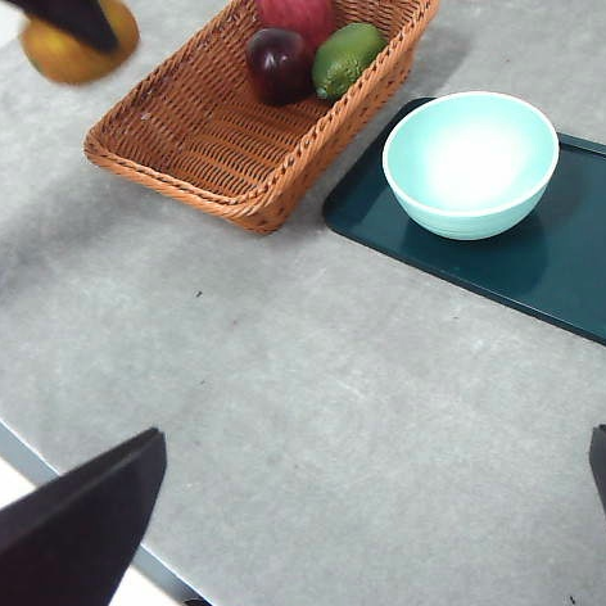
<question>Sliding the dark red-purple fruit @ (x=277, y=66) straight sideways in the image until it meets the yellowish fruit, which direction would it travel: left or right?</question>
<answer>Left</answer>
<question>In image coordinates where x increases rightward, what sign, positive or negative, does the horizontal displacement from the dark red-purple fruit @ (x=277, y=66) to the yellowish fruit have?</question>
<answer>Negative</answer>
<question>In a camera coordinate system whose z axis points into the scene, would the dark red-purple fruit @ (x=277, y=66) sit at a lower z than the yellowish fruit?</question>
<answer>No</answer>
<question>Would the bowl @ (x=470, y=162) take up less room on the table than the dark red-purple fruit @ (x=277, y=66)?</question>
<answer>No</answer>
<question>Subtracting the camera distance of the yellowish fruit from that of the green fruit @ (x=346, y=58), is the result negative or positive?</question>
<answer>Positive</answer>
